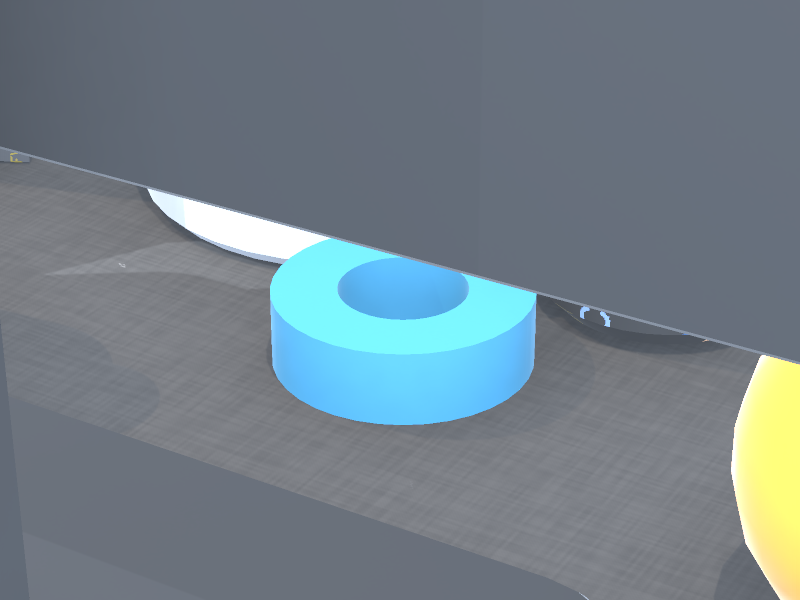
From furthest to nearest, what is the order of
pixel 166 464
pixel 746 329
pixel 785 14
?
pixel 166 464 → pixel 746 329 → pixel 785 14

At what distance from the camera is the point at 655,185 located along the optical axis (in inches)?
10.56

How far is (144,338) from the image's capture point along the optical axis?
0.529m

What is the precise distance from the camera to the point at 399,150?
287 mm

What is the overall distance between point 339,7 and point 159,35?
3.2 centimetres

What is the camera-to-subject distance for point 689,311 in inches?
10.77

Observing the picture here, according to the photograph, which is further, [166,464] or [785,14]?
[166,464]

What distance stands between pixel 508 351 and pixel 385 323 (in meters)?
0.030

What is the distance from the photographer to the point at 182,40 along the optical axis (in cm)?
29.8

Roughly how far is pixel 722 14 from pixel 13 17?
0.373ft

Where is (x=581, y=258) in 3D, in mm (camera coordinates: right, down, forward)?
(24, -5, 279)

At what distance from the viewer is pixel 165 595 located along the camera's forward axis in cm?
41.8

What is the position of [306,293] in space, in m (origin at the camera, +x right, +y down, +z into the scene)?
(-0.023, -0.002, 0.510)

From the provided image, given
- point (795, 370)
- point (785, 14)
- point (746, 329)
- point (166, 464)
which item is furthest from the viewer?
point (166, 464)

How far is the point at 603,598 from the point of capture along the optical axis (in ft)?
1.423

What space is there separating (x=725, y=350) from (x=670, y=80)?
0.270 metres

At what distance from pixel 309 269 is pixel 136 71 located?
0.217 meters

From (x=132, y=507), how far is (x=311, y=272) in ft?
0.315

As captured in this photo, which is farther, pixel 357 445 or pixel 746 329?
pixel 357 445

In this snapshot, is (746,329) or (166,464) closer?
(746,329)

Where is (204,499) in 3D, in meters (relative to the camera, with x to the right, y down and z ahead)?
(-0.041, 0.042, 0.448)

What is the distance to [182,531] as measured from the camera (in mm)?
438

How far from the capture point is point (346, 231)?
11.72 inches
